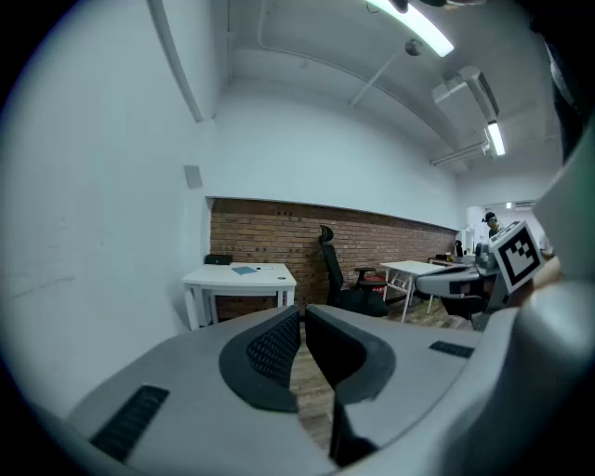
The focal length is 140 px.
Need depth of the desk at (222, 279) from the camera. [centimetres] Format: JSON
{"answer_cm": 88.4}
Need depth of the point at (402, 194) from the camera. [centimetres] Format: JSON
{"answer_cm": 184.9}
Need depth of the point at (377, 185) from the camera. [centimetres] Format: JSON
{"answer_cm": 171.3}
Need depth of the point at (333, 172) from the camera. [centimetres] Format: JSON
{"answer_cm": 152.9}
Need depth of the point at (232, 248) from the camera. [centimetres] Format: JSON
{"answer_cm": 140.4}
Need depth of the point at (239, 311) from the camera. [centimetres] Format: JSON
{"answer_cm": 141.0}
